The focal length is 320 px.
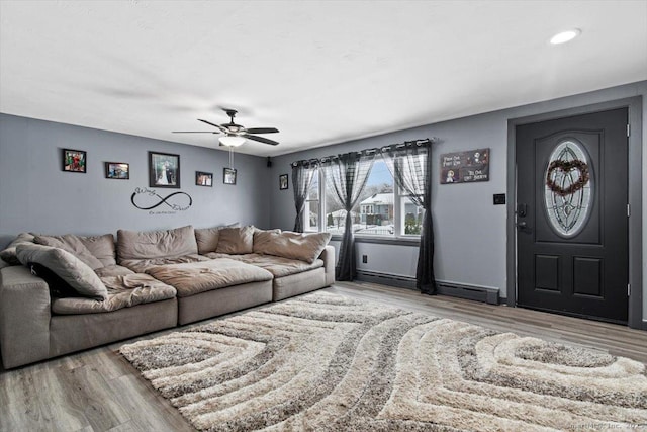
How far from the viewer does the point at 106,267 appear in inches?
159

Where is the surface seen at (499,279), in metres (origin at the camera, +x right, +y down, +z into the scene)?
(2.12, 0.77, 3.86)

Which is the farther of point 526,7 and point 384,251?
point 384,251

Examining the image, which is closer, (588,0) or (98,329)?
(588,0)

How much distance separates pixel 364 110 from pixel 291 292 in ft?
8.15

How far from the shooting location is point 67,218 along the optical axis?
4328 mm

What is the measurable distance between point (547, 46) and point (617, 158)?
5.30 feet

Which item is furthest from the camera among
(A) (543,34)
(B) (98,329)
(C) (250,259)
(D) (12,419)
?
(C) (250,259)

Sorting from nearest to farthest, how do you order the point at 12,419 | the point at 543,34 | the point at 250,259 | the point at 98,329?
the point at 12,419 < the point at 543,34 < the point at 98,329 < the point at 250,259

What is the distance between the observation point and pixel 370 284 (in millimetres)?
4953

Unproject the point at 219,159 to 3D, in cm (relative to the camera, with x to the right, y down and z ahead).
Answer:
(-194, -106, 600)

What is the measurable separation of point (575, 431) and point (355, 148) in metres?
4.39

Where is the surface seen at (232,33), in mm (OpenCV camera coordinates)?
(-626, -1246, 2195)

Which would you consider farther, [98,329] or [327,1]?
[98,329]

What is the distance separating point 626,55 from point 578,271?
2.07 m

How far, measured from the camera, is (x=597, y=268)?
3273 mm

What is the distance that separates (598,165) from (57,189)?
6.40 m

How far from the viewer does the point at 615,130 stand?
10.4ft

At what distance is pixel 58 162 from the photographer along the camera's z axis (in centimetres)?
425

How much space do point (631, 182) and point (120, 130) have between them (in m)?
6.13

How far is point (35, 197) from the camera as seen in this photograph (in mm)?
4082

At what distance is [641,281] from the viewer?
9.84ft

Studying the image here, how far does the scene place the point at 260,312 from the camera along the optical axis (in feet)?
11.6
